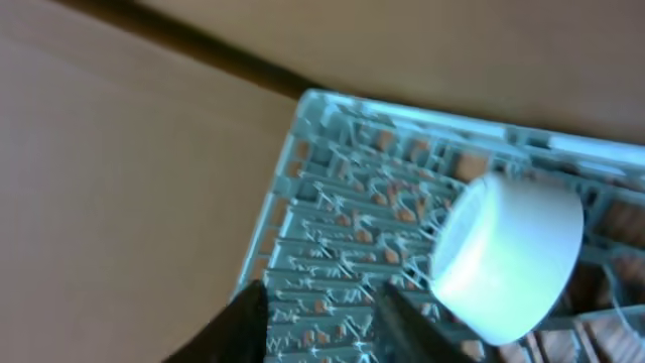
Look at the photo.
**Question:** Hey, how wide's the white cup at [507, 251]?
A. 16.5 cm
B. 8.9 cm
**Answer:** B.

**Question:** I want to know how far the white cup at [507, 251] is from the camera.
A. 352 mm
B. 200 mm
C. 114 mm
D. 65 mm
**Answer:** B.

